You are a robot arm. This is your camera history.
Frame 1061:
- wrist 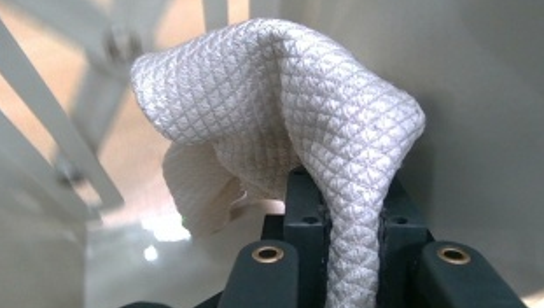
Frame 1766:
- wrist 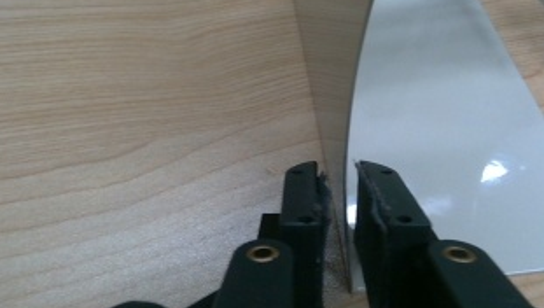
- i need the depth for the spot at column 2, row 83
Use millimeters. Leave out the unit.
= 142
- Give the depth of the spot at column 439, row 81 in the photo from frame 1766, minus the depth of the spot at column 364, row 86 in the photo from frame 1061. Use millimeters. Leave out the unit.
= 62
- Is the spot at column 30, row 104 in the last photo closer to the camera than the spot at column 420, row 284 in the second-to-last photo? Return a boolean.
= false
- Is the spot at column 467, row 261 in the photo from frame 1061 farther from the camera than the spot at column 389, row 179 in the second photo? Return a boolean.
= false
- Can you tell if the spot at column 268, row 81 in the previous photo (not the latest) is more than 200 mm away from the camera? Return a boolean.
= false
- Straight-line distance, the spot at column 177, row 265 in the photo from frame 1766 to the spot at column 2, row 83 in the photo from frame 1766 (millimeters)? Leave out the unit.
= 95
